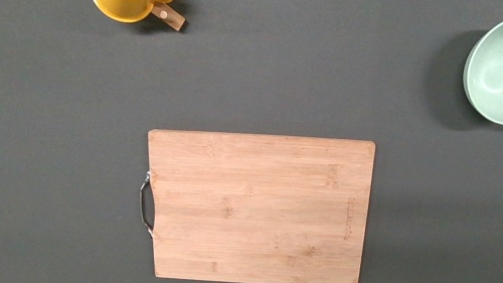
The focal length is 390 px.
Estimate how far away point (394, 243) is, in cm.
61.6
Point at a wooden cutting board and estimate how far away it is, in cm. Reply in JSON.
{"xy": [256, 208], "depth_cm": 59.5}
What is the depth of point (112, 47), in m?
0.55
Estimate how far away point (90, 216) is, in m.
0.62
